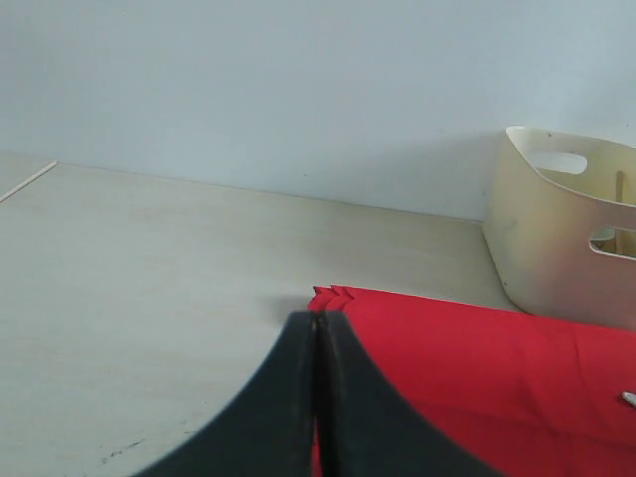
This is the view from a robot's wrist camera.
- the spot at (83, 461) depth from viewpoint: 0.316 metres.
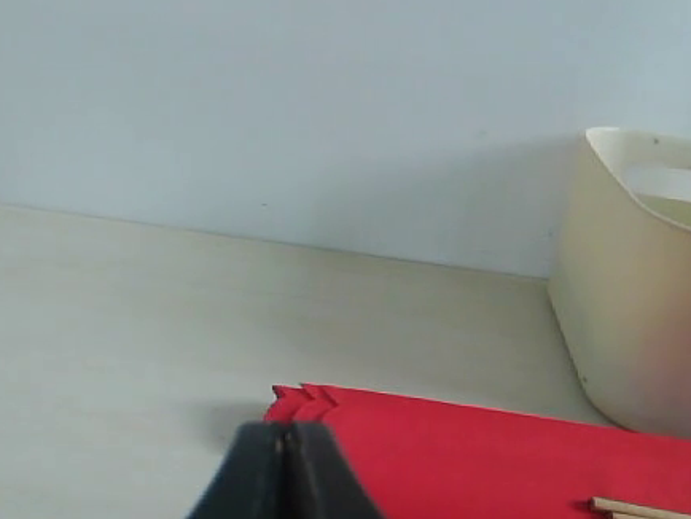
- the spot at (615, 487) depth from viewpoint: 0.456 metres.
